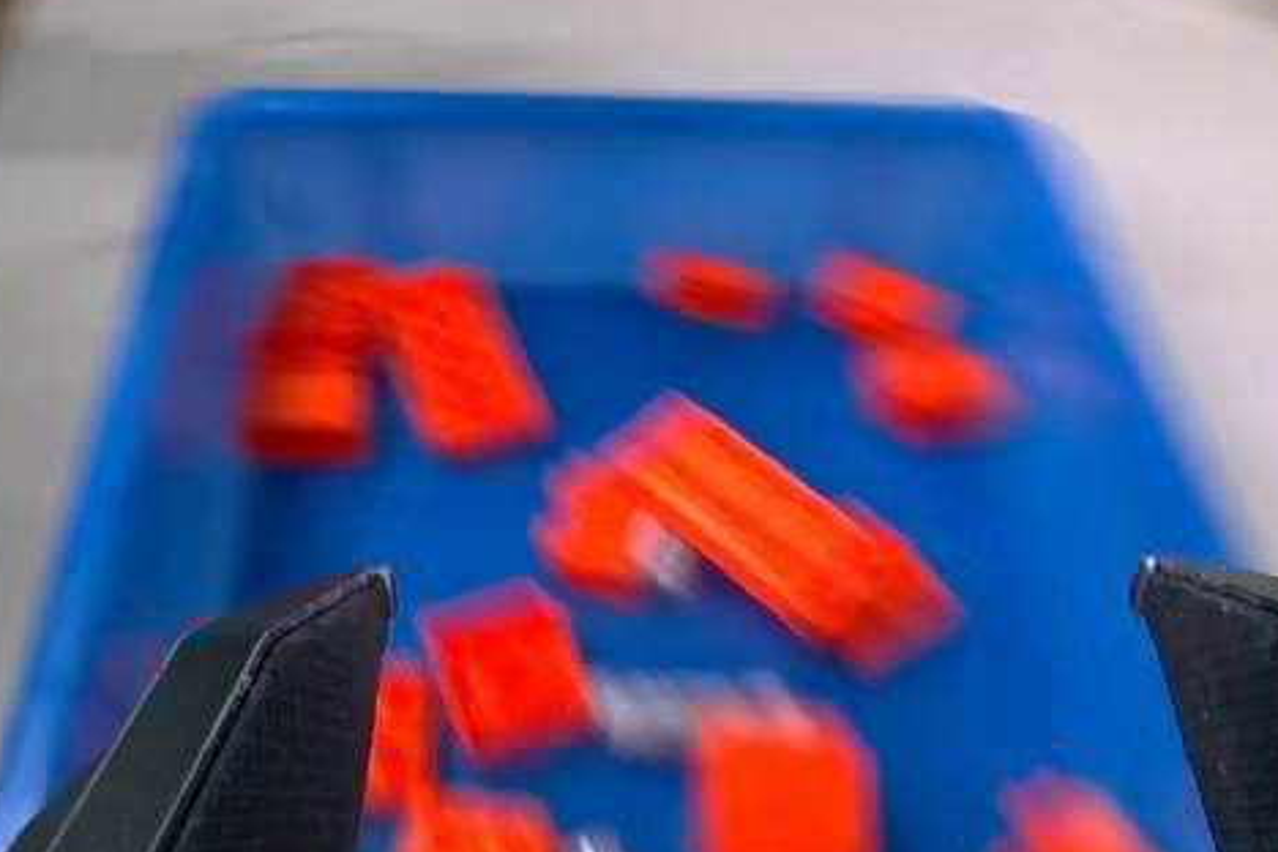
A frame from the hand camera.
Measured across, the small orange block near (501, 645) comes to 3 cm.
